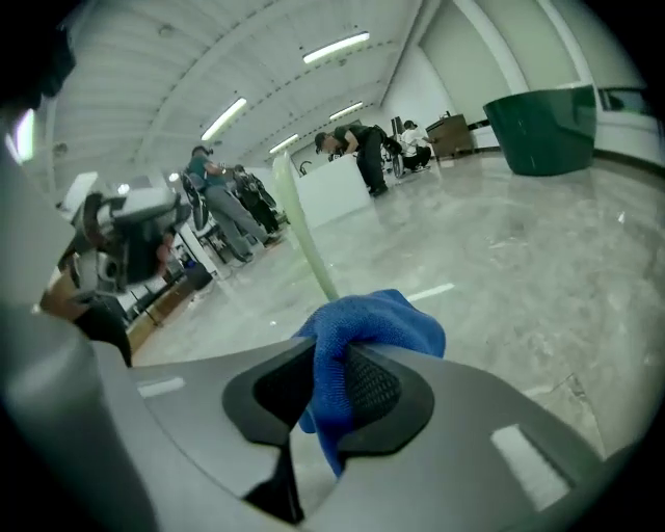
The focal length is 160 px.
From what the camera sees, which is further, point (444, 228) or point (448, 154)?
point (448, 154)

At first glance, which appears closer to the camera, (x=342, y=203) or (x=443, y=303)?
(x=443, y=303)

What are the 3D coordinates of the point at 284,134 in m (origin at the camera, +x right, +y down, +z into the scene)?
(-1.589, -4.124, 4.239)

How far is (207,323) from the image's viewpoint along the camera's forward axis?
804 millimetres

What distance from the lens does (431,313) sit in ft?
0.999

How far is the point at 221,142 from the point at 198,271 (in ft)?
9.524

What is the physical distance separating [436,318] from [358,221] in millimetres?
971

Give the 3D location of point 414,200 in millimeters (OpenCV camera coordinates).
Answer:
(598, -441, 1039)

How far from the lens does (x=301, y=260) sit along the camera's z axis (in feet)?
3.270

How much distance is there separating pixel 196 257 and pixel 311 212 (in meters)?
2.539

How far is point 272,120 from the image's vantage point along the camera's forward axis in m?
3.267

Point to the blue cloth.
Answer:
[369,321]

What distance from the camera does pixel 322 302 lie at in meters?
0.525

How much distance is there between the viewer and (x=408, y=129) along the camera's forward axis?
6.961 ft

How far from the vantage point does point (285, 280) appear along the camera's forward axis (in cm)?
84.3

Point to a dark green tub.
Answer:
[546, 130]

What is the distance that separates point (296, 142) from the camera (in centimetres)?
461.8

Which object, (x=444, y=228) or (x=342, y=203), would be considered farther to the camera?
(x=342, y=203)

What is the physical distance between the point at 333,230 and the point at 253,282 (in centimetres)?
75.4
